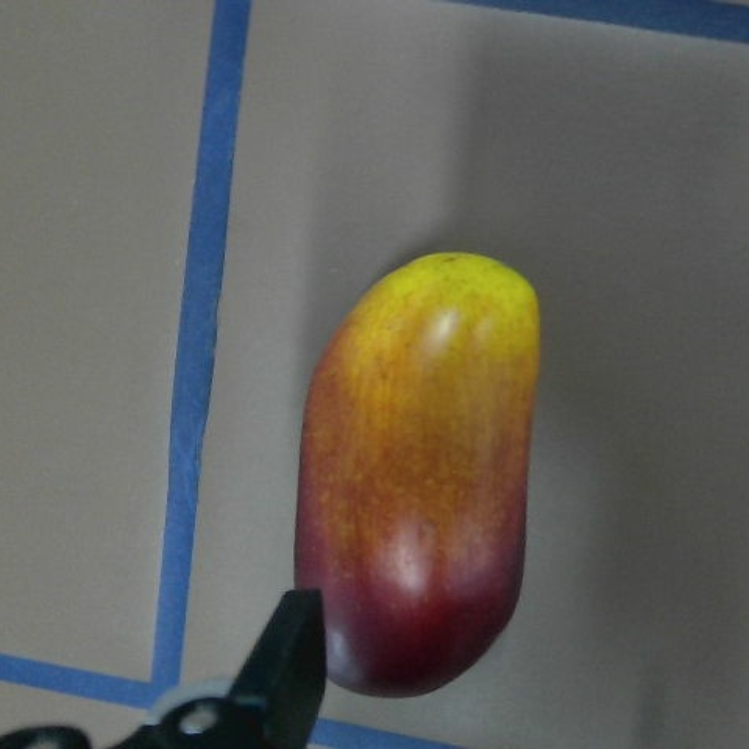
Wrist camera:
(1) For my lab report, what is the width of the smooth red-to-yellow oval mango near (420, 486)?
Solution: 5.8 cm
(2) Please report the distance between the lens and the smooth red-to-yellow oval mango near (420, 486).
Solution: 17.1 cm
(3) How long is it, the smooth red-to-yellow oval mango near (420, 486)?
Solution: 11.1 cm
